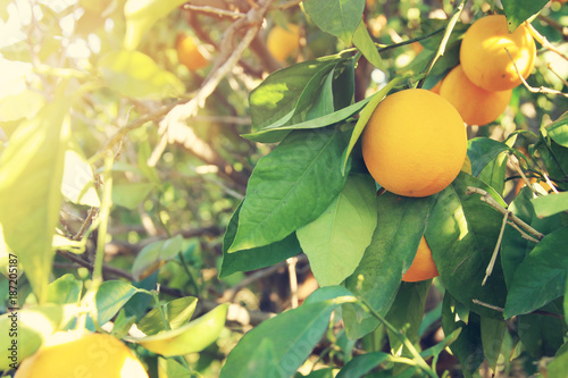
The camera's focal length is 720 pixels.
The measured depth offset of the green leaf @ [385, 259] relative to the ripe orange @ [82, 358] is 101 mm.
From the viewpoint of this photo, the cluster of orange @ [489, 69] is 600 mm away.
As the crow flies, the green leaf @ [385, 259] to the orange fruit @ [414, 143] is 89 mm.
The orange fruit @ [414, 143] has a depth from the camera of 509 mm.
